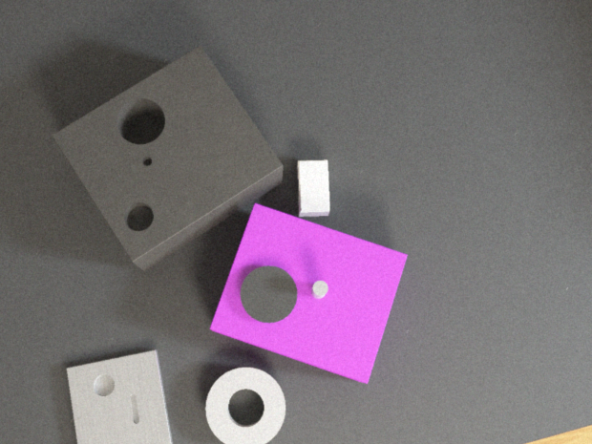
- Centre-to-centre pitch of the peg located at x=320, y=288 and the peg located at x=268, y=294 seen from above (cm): 4 cm
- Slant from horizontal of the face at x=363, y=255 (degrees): 0°
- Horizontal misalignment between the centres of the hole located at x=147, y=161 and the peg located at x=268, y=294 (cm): 15 cm
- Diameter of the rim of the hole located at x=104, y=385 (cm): 2 cm
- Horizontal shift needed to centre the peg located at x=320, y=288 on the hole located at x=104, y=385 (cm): 20 cm
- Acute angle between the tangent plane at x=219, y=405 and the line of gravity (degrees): 90°
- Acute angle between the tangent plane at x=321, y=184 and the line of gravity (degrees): 90°
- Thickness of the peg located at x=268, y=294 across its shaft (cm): 5 cm
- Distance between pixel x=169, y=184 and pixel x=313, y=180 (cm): 13 cm
